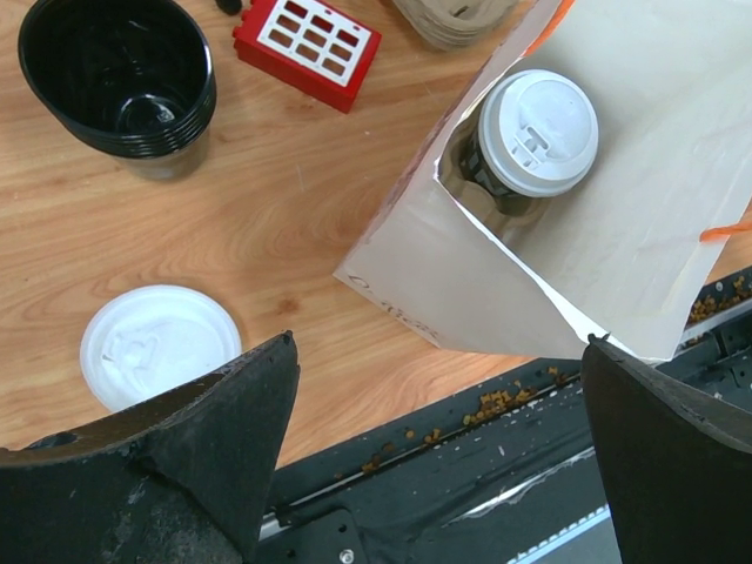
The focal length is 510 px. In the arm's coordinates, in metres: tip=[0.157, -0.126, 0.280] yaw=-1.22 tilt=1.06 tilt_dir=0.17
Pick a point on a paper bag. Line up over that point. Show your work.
Paper bag: at (685, 67)
Going straight down, the gripper lands at: (331, 353)
Gap right in the picture ≈ 0.185 m
Gap up in the picture ≈ 0.175 m
Picture right, in the arm's axes = (cos(yaw), sin(yaw)) = (cos(-1.22), sin(-1.22)) = (0.344, -0.939)
Picture up, in the arm's axes = (-sin(yaw), cos(yaw)) = (0.939, 0.344)
Move = gap right × picture right + gap up × picture up = 0.185 × (0.344, -0.939) + 0.175 × (0.939, 0.344) = (0.228, -0.114) m
Goal = tip + move = (0.157, -0.126) + (0.228, -0.114) = (0.385, -0.240) m
Length of the move = √(0.228² + (-0.114)²) = 0.255 m
Lined up before moving (within 0.02 m)? 0.255 ≥ 0.02, so no
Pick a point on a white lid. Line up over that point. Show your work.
White lid: at (159, 337)
Going straight down, the gripper lands at: (331, 353)
Gap right in the picture ≈ -0.118 m
Gap up in the picture ≈ 0.008 m
Picture right, in the arm's axes = (cos(yaw), sin(yaw)) = (cos(-1.22), sin(-1.22)) = (0.344, -0.939)
Picture up, in the arm's axes = (-sin(yaw), cos(yaw)) = (0.939, 0.344)
Move = gap right × picture right + gap up × picture up = -0.118 × (0.344, -0.939) + 0.008 × (0.939, 0.344) = (-0.033, 0.114) m
Goal = tip + move = (0.157, -0.126) + (-0.033, 0.114) = (0.124, -0.012) m
Length of the move = √((-0.033)² + 0.114²) = 0.119 m
Lined up before moving (within 0.02 m)? 0.119 ≥ 0.02, so no
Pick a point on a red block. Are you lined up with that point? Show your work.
Red block: at (297, 40)
Going straight down, the gripper lands at: (331, 353)
Gap right in the picture ≈ -0.040 m
Gap up in the picture ≈ 0.239 m
Picture right, in the arm's axes = (cos(yaw), sin(yaw)) = (cos(-1.22), sin(-1.22)) = (0.344, -0.939)
Picture up, in the arm's axes = (-sin(yaw), cos(yaw)) = (0.939, 0.344)
Move = gap right × picture right + gap up × picture up = -0.040 × (0.344, -0.939) + 0.239 × (0.939, 0.344) = (0.211, 0.120) m
Goal = tip + move = (0.157, -0.126) + (0.211, 0.120) = (0.368, -0.006) m
Length of the move = √(0.211² + 0.120²) = 0.243 m
Lined up (within 0.02 m)? 0.243 ≥ 0.02, so no
